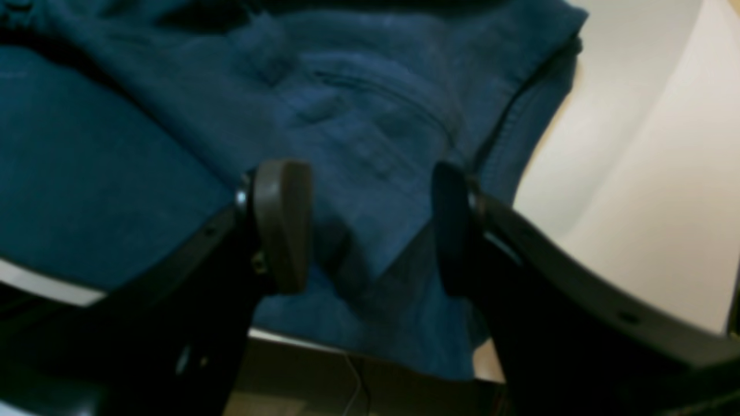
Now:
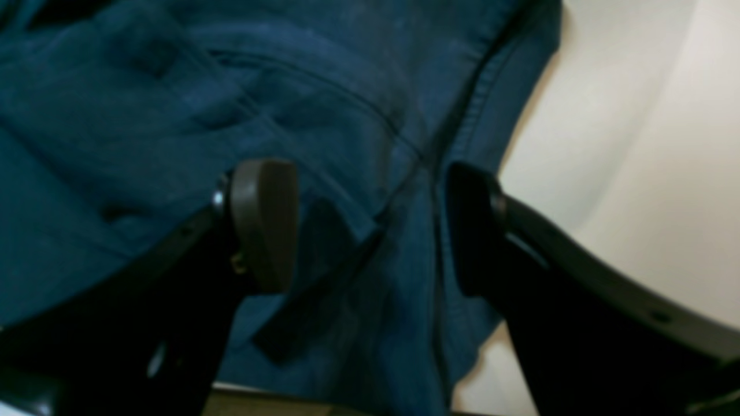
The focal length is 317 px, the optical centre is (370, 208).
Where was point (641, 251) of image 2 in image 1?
[621, 256]
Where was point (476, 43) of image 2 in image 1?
[512, 82]
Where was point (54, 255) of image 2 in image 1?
[170, 221]
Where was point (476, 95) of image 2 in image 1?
[508, 121]
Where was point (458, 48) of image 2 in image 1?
[498, 84]
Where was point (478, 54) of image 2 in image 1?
[513, 90]
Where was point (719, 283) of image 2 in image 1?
[680, 287]
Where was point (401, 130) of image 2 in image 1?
[456, 144]
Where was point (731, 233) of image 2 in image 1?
[691, 247]
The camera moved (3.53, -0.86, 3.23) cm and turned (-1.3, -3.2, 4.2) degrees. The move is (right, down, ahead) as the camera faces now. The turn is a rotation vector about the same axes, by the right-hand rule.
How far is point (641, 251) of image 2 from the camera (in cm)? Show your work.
Same point in image 1: (621, 256)
Lens distortion: small
Without the rotation = (621, 256) rotated by (1.3, 3.2, -4.2) degrees = (653, 231)
Parallax in y = 231 − 251 = -20 px
Pixels from centre = 231 − 208 = 23 px
Depth = (focal length × move down − pixels from centre × move ahead) ÷ parallax = (317 × (-0.86) − 23 × 3.23) ÷ (-20) = (-272.62 − 74.29) ÷ (-20) = -346.91 ÷ (-20) = 17.3 cm
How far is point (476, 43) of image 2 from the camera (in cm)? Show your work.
Same point in image 1: (512, 82)
Lens distortion: small
Without the rotation = (512, 82) rotated by (1.3, 3.2, -4.2) degrees = (525, 59)
Parallax in x = 525 − 476 = 49 px
Pixels from centre = 525 − 370 = 155 px
Depth = (focal length × move right − pixels from centre × move ahead) ÷ parallax = (317 × 3.53 − 155 × 3.23) ÷ 49 = (1119.01 − 500.65) ÷ 49 = 618.36 ÷ 49 = 12.6 cm
